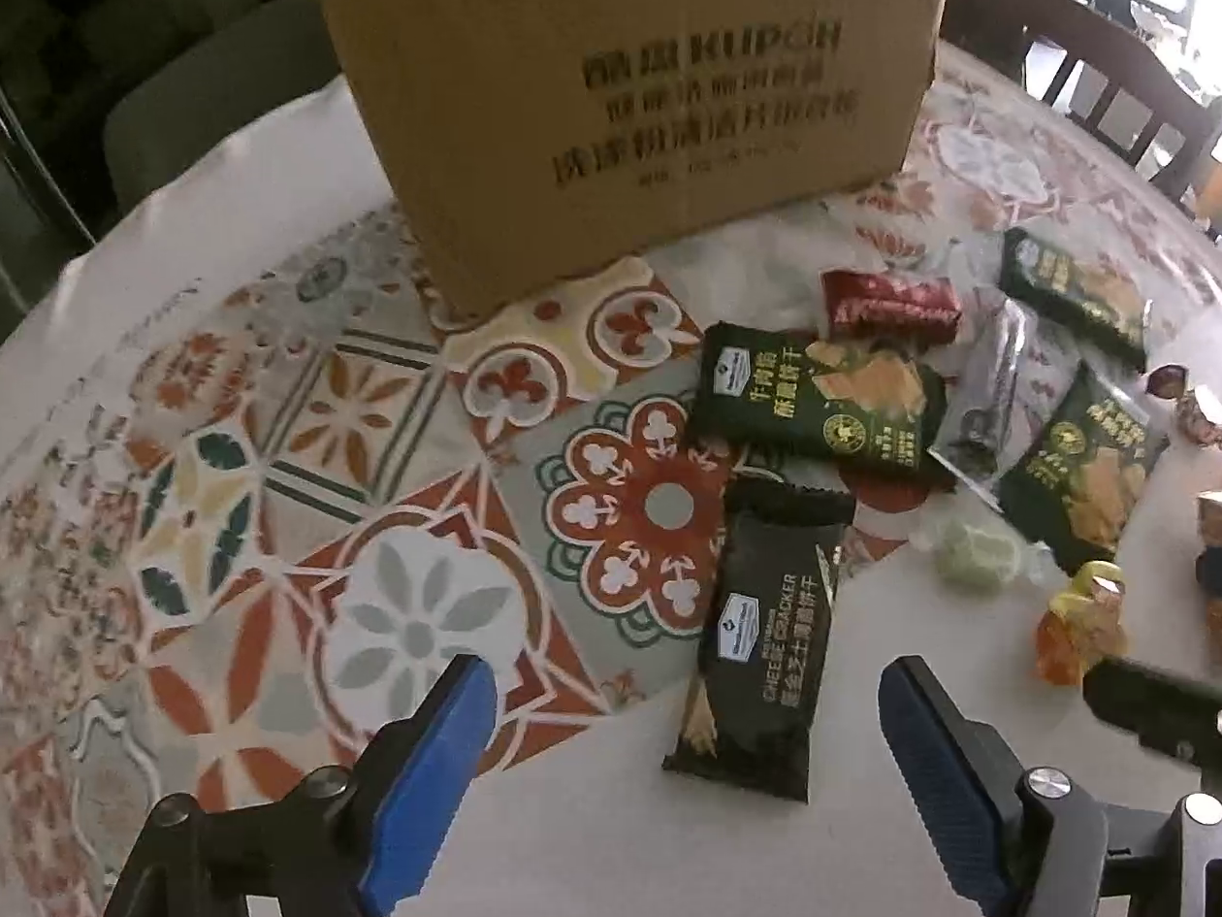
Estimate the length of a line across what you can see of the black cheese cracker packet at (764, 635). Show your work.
True span ≈ 3.4 cm
Edge pixels: (706, 623), (827, 648)
Span in pixels = sqrt((827 - 706)^2 + (648 - 623)^2) = 124 px
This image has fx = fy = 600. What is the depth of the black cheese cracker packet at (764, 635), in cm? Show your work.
Depth = focal length * true span / span in pixels = 600 * 3.4 / 124 = 16.5 cm
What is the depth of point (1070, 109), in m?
0.421
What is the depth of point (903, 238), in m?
0.239
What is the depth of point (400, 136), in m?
0.136
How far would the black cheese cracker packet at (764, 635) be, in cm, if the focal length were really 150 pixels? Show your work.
Depth = focal length * true span / span in pixels = 150 * 3.4 / 124 = 4.1 cm
